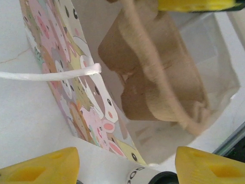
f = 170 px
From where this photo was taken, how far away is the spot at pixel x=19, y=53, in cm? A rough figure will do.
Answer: 33 cm or so.
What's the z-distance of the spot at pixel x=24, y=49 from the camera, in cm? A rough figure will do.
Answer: Maybe 33 cm.
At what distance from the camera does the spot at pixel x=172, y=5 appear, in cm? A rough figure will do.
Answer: Looks like 12 cm.
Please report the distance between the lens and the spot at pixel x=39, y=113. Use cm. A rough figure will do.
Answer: It's about 32 cm away.
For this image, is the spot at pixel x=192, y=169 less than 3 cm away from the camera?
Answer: No.
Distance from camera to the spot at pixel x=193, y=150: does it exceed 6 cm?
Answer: Yes.
